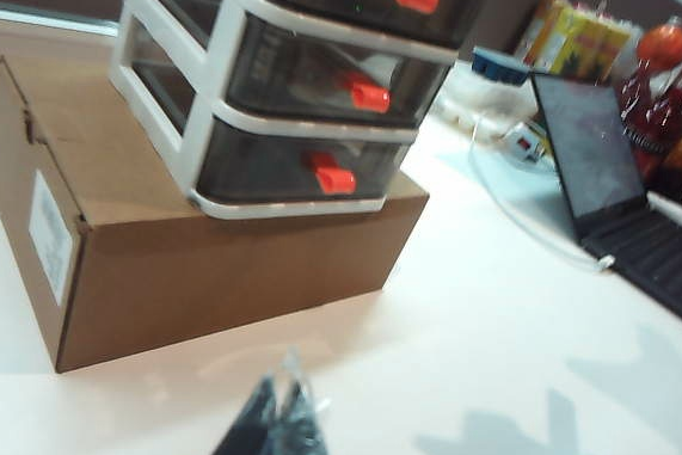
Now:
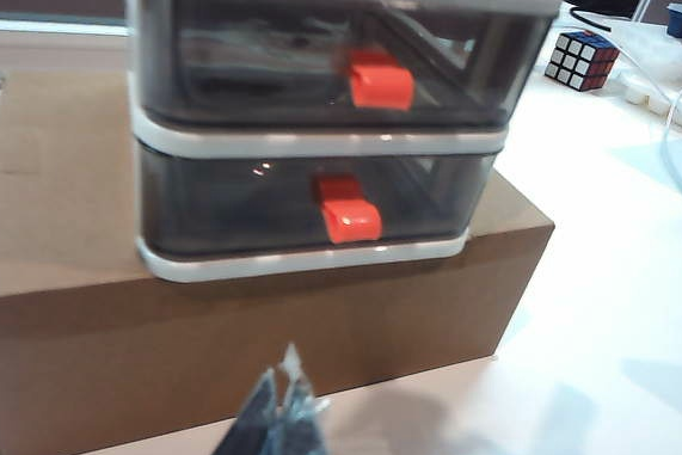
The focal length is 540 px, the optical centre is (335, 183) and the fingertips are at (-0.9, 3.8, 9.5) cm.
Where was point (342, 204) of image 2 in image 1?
[330, 170]
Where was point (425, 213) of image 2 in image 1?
[367, 180]
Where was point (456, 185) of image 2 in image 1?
[383, 164]
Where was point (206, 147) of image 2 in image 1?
[264, 127]
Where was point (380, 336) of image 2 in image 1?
[322, 269]
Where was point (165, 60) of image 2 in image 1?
[253, 70]
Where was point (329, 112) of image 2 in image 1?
[333, 111]
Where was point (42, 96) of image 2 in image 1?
[45, 79]
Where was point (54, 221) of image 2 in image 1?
[118, 176]
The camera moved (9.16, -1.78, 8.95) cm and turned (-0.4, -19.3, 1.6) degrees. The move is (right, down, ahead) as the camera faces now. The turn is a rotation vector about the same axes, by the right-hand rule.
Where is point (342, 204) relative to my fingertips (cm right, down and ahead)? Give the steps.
Match in image 1: (330, 170)
Lens distortion: small
Without the rotation = (330, 170) rotated by (0.4, 19.3, -1.6) degrees = (518, 163)
Shift in x = 518 - 342 = 176 px
Pixels from centre = 518 - 335 = 183 px
Depth = (focal length · move right - pixels from centre · move ahead) / shift = (540 · 9.16 - 183 · 8.95) / 176 = (4946.4 - 1637.85) / 176 = 3308.55 / 176 = 18.8 cm
Right of the camera = (x - centre x) · depth / focal length = (342 - 335) · 18.8 / 540 = 0.2 cm
Down from the camera = (y - centre y) · depth / focal length = (204 - 183) · 18.8 / 540 = 0.7 cm
From the fingertips = (right, down, depth) - fingertips = (0.2, 0.7, 18.8) - (-0.9, 3.8, 9.5) = (1.1, -3.1, 9.3) cm
Between the fingers? no
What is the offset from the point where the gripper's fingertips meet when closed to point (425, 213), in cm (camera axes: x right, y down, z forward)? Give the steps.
Match in image 1: (367, 180)
Lens distortion: small
Without the rotation = (367, 180) rotated by (0.4, 19.3, -1.6) degrees = (561, 172)
Shift in x = 561 - 425 = 136 px
Pixels from centre = 561 - 335 = 226 px
Depth = (focal length · move right - pixels from centre · move ahead) / shift = (540 · 9.16 - 226 · 8.95) / 136 = (4946.4 - 2022.7) / 136 = 2923.7 / 136 = 21.5 cm
Right of the camera = (x - centre x) · depth / focal length = (425 - 335) · 21.5 / 540 = 3.6 cm
Down from the camera = (y - centre y) · depth / focal length = (213 - 183) · 21.5 / 540 = 1.2 cm
From the fingertips = (right, down, depth) - fingertips = (3.6, 1.2, 21.5) - (-0.9, 3.8, 9.5) = (4.5, -2.6, 12.0) cm
Between the fingers? no
